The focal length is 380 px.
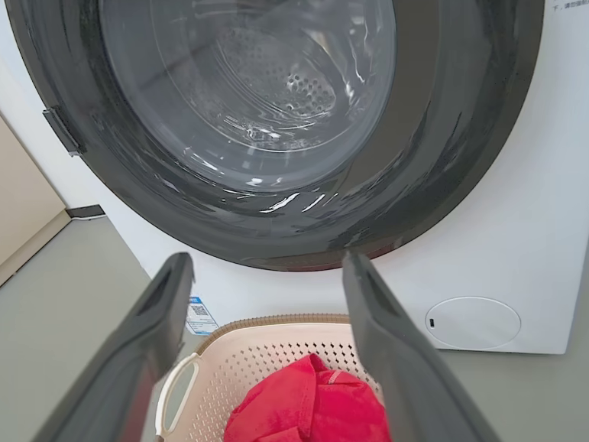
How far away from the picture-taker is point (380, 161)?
15.61 inches

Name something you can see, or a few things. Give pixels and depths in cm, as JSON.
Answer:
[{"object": "basket", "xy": [263, 361], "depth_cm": 58.2}]

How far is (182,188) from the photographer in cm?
48.8

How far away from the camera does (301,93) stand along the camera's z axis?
42.6 cm

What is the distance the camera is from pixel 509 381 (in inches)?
22.02

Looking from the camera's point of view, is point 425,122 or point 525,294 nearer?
point 425,122

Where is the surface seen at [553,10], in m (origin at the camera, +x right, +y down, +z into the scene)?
(0.208, -0.169, 0.314)

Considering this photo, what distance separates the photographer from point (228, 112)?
0.46 m

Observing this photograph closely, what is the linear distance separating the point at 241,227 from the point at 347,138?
17.3cm

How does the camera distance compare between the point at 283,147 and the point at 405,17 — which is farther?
the point at 283,147

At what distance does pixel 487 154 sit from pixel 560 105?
83mm

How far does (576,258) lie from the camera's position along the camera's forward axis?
47.2cm

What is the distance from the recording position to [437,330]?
1.952ft

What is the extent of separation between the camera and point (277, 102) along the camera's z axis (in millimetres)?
438

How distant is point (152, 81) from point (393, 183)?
310mm

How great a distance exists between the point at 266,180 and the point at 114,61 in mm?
228

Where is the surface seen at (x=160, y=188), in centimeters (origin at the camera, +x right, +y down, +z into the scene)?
(-18.0, -4.4, 49.2)
